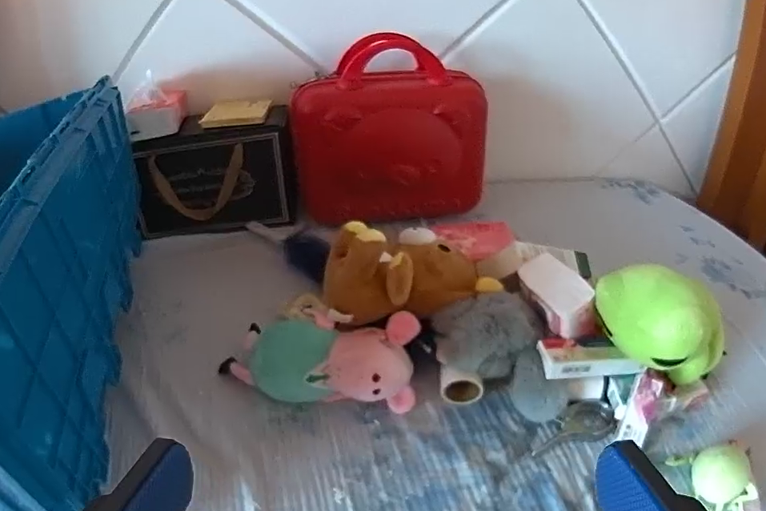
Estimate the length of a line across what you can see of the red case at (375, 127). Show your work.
Actual size ~ 29.6 cm
Edges: (291, 135), (488, 118)
Apparent size = sqrt((488 - 291)**2 + (135 - 118)**2) = 198 px
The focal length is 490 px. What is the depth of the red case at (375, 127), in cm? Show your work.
Distance from the camera = focal length * actual size / apparent size = 490 * 29.6 / 198 = 73.3 cm
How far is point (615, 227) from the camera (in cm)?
82.5
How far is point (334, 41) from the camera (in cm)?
73.5
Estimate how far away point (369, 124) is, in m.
0.673
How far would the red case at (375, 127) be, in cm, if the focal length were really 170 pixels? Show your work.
Distance from the camera = focal length * actual size / apparent size = 170 * 29.6 / 198 = 25.4 cm
